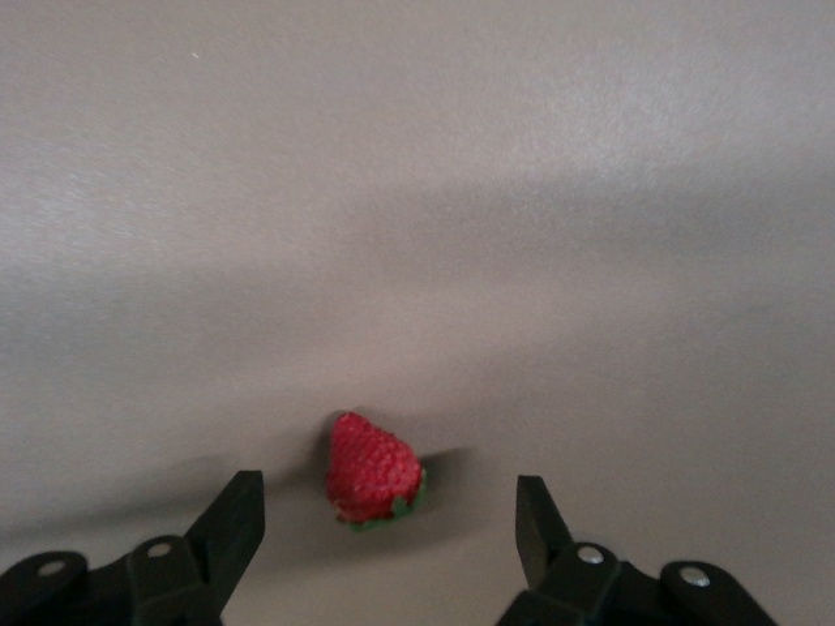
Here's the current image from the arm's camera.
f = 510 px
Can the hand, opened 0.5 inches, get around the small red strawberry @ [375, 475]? No
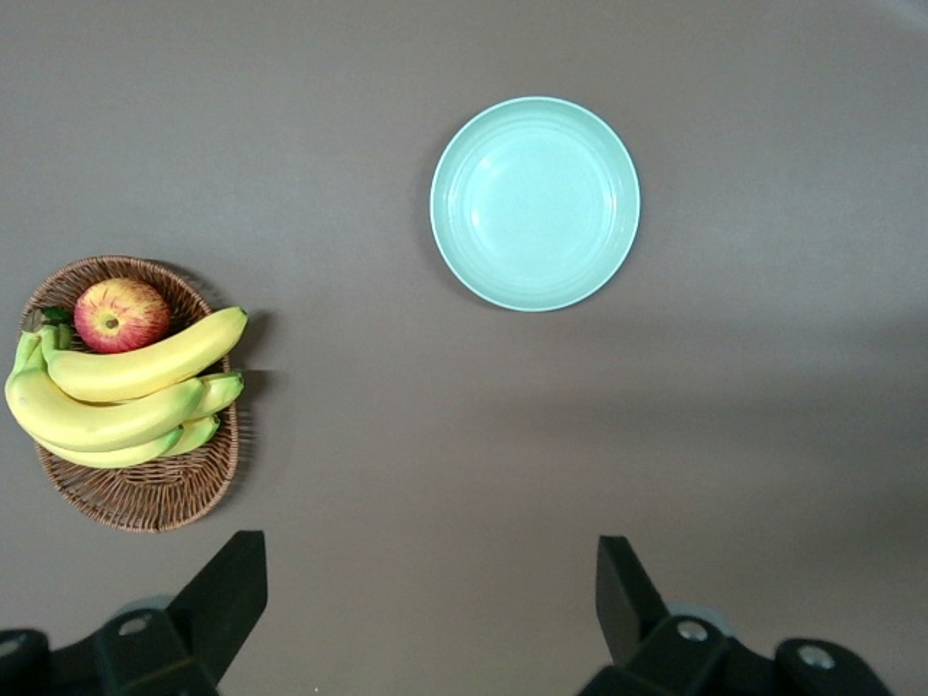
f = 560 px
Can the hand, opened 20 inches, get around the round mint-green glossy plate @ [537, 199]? Yes
